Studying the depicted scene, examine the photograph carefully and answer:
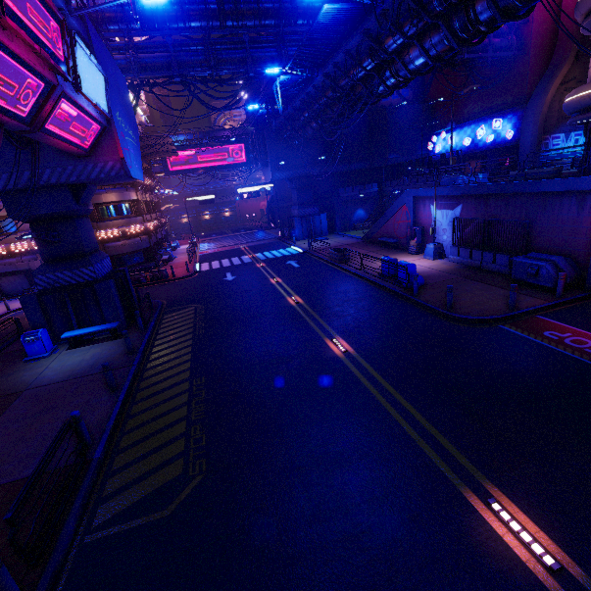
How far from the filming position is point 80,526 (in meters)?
6.31

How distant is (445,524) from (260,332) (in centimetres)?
1002

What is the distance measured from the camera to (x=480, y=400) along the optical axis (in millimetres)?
8443

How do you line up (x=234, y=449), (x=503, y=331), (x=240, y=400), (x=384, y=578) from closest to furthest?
(x=384, y=578)
(x=234, y=449)
(x=240, y=400)
(x=503, y=331)

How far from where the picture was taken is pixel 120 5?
1905 centimetres

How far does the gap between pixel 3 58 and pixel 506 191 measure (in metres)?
19.8

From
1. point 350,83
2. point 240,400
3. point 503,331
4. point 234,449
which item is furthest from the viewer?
point 350,83

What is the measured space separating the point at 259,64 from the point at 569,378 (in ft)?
82.0

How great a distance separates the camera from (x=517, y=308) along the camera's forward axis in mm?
12993

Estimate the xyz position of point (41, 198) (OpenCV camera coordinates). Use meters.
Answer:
(-11.65, -4.45, 14.13)

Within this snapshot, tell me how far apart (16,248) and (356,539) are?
110 ft

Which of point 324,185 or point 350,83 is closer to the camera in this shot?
point 350,83

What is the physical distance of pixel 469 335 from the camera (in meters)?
11.8

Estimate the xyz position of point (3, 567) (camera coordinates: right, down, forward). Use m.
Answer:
(-4.60, 4.29, 4.80)

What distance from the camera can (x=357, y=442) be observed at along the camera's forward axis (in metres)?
7.57

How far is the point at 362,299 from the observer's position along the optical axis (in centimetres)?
1676

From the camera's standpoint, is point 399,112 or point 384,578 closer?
point 384,578

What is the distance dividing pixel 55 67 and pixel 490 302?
17.0 metres

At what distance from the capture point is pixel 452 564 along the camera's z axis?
16.4 ft

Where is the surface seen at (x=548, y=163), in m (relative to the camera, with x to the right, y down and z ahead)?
(21.18, -11.09, 26.87)

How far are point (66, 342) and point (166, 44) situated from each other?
20068 mm

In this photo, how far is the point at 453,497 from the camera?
19.8 ft

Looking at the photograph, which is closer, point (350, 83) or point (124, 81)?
point (350, 83)
